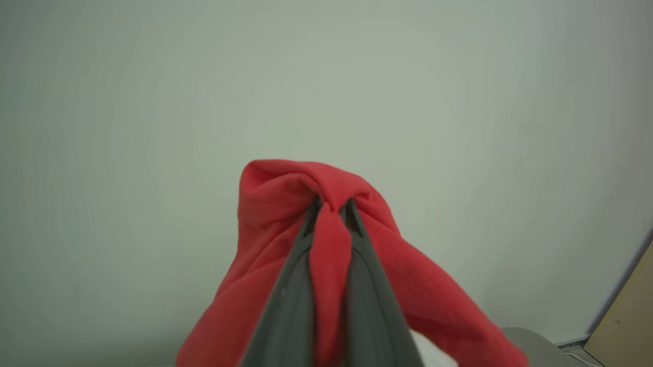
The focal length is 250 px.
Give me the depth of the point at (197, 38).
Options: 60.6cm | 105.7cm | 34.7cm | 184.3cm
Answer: 34.7cm
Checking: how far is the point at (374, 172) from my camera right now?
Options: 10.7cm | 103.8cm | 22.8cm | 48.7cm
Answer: 48.7cm
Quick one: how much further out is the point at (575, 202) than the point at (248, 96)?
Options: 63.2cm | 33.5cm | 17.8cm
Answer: 33.5cm
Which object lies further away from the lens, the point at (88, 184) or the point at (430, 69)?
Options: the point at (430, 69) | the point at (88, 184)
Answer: the point at (430, 69)
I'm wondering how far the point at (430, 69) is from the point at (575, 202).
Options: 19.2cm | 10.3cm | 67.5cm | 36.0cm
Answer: 67.5cm
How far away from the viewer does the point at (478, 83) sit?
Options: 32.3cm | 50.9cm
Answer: 50.9cm
